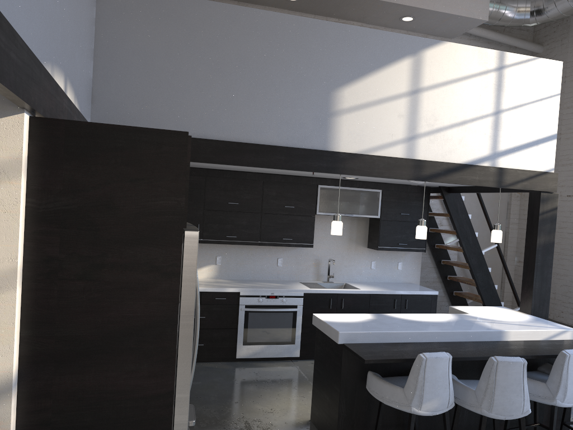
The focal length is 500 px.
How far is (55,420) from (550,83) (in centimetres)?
507

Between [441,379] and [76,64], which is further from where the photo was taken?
[441,379]

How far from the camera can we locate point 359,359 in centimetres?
386

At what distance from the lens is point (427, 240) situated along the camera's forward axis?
25.0ft

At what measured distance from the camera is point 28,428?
6.54 feet

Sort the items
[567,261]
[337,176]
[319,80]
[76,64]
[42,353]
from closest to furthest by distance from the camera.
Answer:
[42,353] < [76,64] < [319,80] < [337,176] < [567,261]

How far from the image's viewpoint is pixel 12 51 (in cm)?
152

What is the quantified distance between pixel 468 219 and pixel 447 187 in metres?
0.55

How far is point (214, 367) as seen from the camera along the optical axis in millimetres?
5663

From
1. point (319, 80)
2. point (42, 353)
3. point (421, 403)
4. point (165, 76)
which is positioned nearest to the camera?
point (42, 353)

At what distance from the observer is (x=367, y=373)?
3778 millimetres

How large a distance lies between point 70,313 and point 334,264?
5.11 m

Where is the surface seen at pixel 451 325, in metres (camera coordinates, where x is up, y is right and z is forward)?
(-0.88, 1.42, 4.27)

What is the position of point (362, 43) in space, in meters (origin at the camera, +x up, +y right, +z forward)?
(1.56, 0.67, 4.34)

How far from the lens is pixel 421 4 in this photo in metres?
6.56

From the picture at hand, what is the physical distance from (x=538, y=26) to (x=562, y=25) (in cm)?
52

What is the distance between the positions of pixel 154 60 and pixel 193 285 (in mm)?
2399

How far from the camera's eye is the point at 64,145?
1.97 meters

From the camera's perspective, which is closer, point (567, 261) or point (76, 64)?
point (76, 64)

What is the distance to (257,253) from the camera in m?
6.57

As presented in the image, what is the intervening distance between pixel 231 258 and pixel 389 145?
2.86m

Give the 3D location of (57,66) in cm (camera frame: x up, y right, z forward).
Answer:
(75, -110, 237)

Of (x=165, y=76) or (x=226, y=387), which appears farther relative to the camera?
(x=226, y=387)
